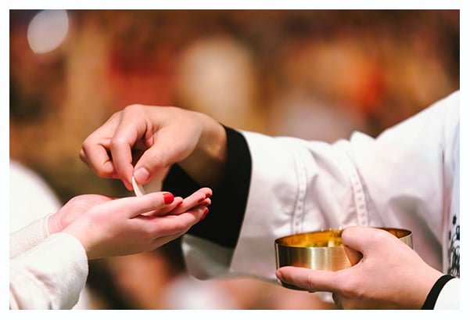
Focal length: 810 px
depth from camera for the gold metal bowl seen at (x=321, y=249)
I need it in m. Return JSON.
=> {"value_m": 0.822}
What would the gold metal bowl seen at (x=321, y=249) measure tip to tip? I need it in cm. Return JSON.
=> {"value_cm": 14.0}
